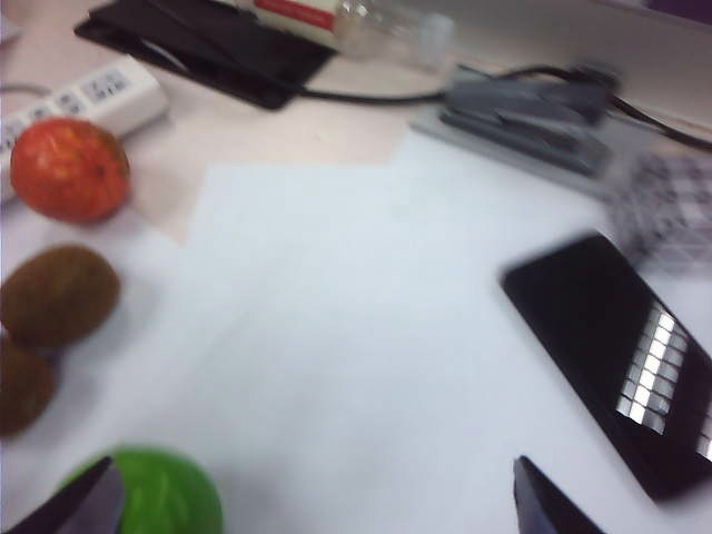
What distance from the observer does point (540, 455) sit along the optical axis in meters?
0.291

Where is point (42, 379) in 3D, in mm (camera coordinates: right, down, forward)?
(-187, 67, 297)

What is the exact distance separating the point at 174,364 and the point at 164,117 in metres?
0.237

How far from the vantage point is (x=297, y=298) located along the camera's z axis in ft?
1.147

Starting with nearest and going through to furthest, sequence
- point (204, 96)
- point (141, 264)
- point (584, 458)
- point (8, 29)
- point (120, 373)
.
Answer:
1. point (584, 458)
2. point (120, 373)
3. point (141, 264)
4. point (204, 96)
5. point (8, 29)

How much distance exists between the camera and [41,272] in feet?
1.015

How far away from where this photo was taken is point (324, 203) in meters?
0.393

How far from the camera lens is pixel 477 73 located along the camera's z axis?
1.505 feet

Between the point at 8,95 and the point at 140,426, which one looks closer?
the point at 140,426

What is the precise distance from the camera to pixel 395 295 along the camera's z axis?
348mm

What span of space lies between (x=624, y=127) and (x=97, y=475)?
0.438 metres

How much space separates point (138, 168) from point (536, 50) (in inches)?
13.78

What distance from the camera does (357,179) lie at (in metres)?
0.404

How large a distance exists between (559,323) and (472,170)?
0.144 metres

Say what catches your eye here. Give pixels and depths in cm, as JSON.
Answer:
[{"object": "gridded cube", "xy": [669, 206], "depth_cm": 30.7}]

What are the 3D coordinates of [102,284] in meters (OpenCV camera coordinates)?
(-0.165, 0.012, 0.323)

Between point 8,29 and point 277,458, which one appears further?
point 8,29

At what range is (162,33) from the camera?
497 millimetres
